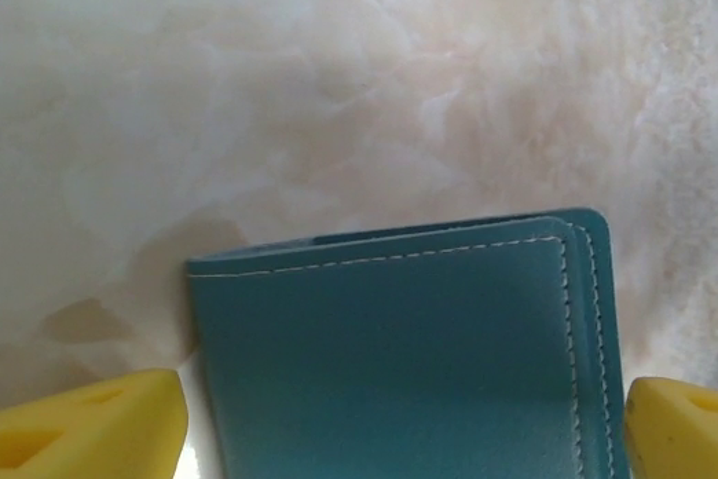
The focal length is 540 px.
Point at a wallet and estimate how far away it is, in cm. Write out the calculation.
Position in the image: (407, 377)
Opposite edges: (212, 404), (620, 366)
Size in the image = √((620 − 212)² + (404 − 366)²) = 410 px
Physical size ≈ 7.7 cm
Depth = focal length × physical size / size in the image = 540 × 7.7 / 410 = 10.1 cm
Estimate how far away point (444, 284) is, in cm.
9.7
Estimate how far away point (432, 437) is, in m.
0.098
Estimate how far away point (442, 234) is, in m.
0.097
